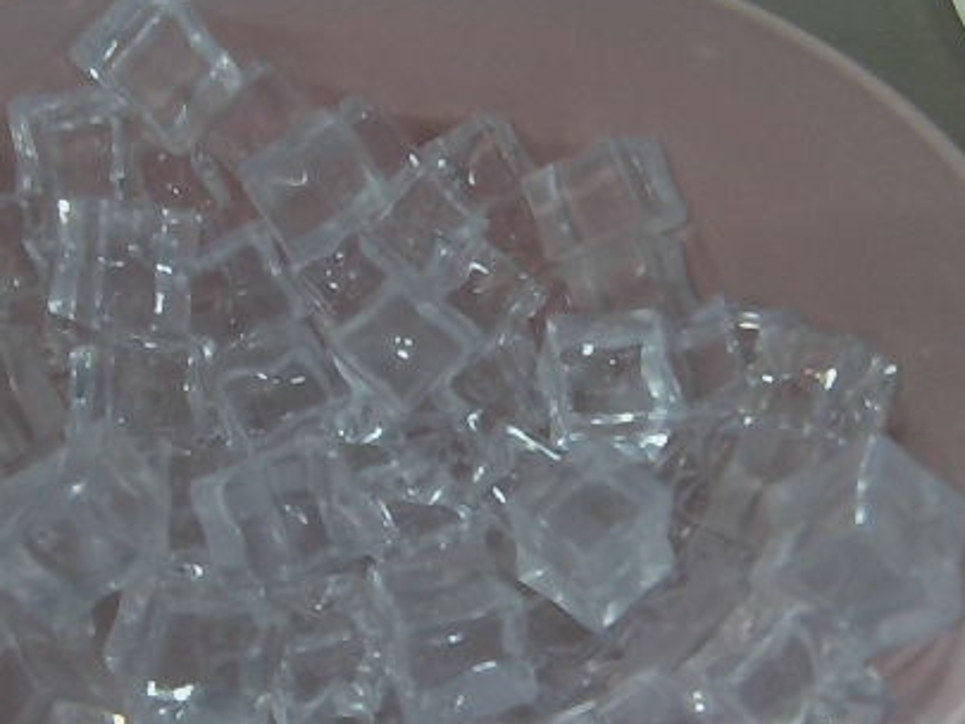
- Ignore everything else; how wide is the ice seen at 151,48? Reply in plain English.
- Best guess: 3.0 cm.
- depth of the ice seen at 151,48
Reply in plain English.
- Maybe 22.7 cm.
